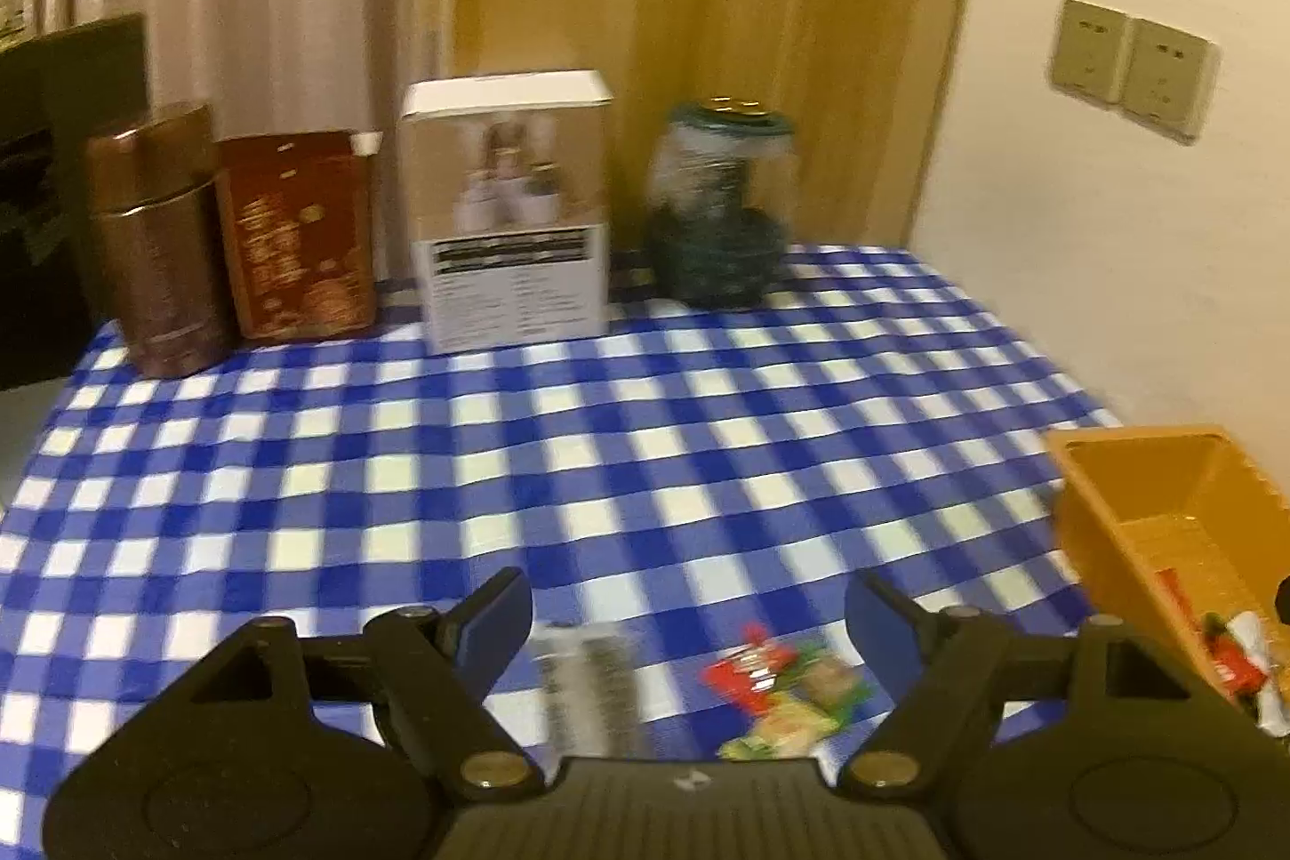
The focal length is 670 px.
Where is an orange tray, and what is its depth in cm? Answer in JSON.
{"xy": [1179, 499], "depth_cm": 39.6}
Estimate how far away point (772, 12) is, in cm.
52.2
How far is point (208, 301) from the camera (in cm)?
39.5
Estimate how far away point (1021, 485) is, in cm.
41.6
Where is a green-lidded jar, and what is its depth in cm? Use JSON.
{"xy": [725, 162], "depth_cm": 47.7}
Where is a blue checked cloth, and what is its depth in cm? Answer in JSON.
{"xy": [685, 475], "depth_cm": 39.2}
